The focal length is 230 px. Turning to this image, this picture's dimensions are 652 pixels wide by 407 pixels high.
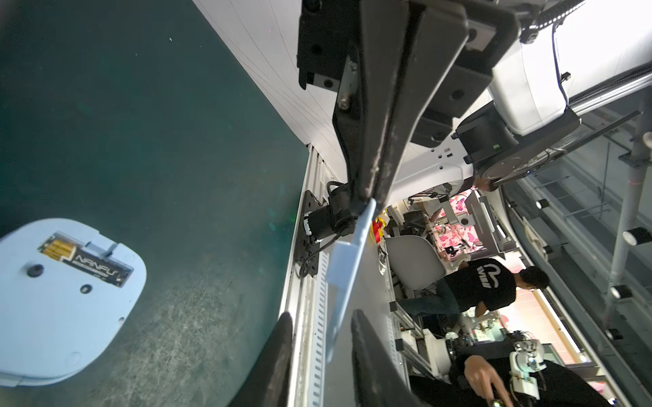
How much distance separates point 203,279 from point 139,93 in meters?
0.24

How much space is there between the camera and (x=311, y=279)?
1.534 ft

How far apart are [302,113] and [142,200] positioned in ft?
1.64

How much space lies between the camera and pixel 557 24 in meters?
0.18

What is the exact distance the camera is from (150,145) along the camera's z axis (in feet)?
0.94

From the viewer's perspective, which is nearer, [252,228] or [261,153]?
[252,228]

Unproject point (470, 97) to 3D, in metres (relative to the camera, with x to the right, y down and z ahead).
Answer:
(0.077, -0.049, 0.119)

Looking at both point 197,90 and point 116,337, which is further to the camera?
point 197,90

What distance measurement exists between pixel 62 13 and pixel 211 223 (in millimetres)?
275

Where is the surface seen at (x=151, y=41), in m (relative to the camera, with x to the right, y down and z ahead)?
(-0.263, -0.222, 0.347)

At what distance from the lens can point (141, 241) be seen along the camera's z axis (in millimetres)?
239

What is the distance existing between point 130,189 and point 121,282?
0.356ft

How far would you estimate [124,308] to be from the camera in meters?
0.18

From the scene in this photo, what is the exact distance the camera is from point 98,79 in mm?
263

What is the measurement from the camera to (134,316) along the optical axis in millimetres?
211

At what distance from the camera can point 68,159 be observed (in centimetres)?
21.3

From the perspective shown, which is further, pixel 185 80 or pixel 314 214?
pixel 314 214

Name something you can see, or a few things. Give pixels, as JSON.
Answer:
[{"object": "thin light blue battery cover", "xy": [347, 268]}]
